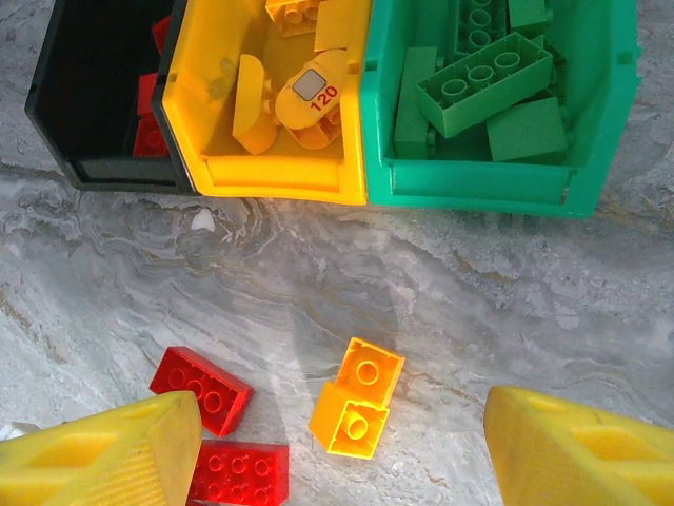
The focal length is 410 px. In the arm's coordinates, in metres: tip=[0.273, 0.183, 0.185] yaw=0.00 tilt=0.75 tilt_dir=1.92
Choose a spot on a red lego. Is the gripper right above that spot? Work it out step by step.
Red lego: at (223, 395)
Spot straight below the gripper: (428, 377)
Error right in the image ≈ -0.127 m
Error up in the image ≈ -0.010 m
Image right, in the arm's axes = (cos(yaw), sin(yaw)) = (cos(0.00), sin(0.00)) = (1.000, 0.000)
Image up, in the arm's axes = (-sin(yaw), cos(yaw)) = (0.000, 1.000)
Move = error right × image right + error up × image up = -0.127 × (1.000, 0.000) + (-0.010) × (0.000, 1.000) = (-0.127, -0.010) m
New position = tip + move = (0.273, 0.183) + (-0.127, -0.010) = (0.146, 0.173) m
Length of the move = √((-0.127)² + (-0.010)²) = 0.127 m
Lined up (within 0.02 m)? 0.127 ≥ 0.02, so no
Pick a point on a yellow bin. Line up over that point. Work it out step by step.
Yellow bin: at (281, 32)
Spot straight below the gripper: (428, 377)
Error right in the image ≈ -0.090 m
Error up in the image ≈ 0.258 m
Image right, in the arm's axes = (cos(yaw), sin(yaw)) = (cos(0.00), sin(0.00)) = (1.000, 0.000)
Image up, in the arm's axes = (-sin(yaw), cos(yaw)) = (0.000, 1.000)
Move = error right × image right + error up × image up = -0.090 × (1.000, 0.000) + 0.258 × (0.000, 1.000) = (-0.090, 0.258) m
New position = tip + move = (0.273, 0.183) + (-0.090, 0.258) = (0.183, 0.441) m
Length of the move = √((-0.090)² + 0.258²) = 0.273 m
Already lined up (within 0.02 m)? 0.273 ≥ 0.02, so no
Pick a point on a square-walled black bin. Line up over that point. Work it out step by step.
Square-walled black bin: at (99, 46)
Spot straight below the gripper: (428, 377)
Error right in the image ≈ -0.231 m
Error up in the image ≈ 0.254 m
Image right, in the arm's axes = (cos(yaw), sin(yaw)) = (cos(0.00), sin(0.00)) = (1.000, 0.000)
Image up, in the arm's axes = (-sin(yaw), cos(yaw)) = (0.000, 1.000)
Move = error right × image right + error up × image up = -0.231 × (1.000, 0.000) + 0.254 × (0.000, 1.000) = (-0.231, 0.254) m
New position = tip + move = (0.273, 0.183) + (-0.231, 0.254) = (0.042, 0.437) m
Length of the move = √((-0.231)² + 0.254²) = 0.343 m
Already lined up (within 0.02 m)? 0.343 ≥ 0.02, so no
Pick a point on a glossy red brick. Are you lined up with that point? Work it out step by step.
Glossy red brick: at (149, 144)
Spot straight below the gripper: (428, 377)
Error right in the image ≈ -0.196 m
Error up in the image ≈ 0.174 m
Image right, in the arm's axes = (cos(yaw), sin(yaw)) = (cos(0.00), sin(0.00)) = (1.000, 0.000)
Image up, in the arm's axes = (-sin(yaw), cos(yaw)) = (0.000, 1.000)
Move = error right × image right + error up × image up = -0.196 × (1.000, 0.000) + 0.174 × (0.000, 1.000) = (-0.196, 0.174) m
New position = tip + move = (0.273, 0.183) + (-0.196, 0.174) = (0.077, 0.357) m
Length of the move = √((-0.196)² + 0.174²) = 0.262 m
Lined up (within 0.02 m)? 0.262 ≥ 0.02, so no
